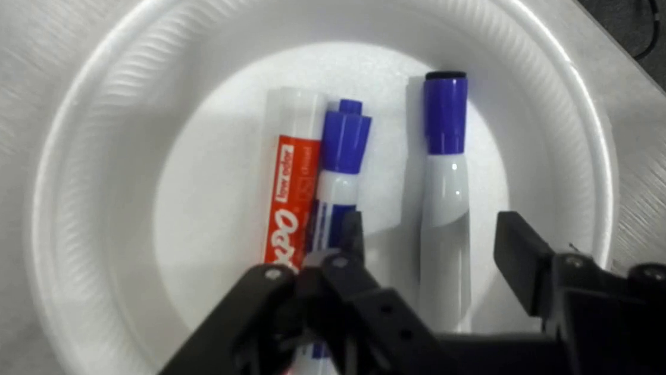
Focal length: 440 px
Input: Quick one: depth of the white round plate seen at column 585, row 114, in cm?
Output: Maybe 16.7 cm.
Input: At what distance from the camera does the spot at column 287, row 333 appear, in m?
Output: 0.116 m, roughly.
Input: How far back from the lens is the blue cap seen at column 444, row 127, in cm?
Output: 17.4 cm, roughly.
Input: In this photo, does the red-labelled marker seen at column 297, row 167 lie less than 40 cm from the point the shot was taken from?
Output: yes
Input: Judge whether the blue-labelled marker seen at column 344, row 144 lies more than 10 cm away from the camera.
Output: yes
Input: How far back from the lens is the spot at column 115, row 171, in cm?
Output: Somewhere near 15.5 cm.
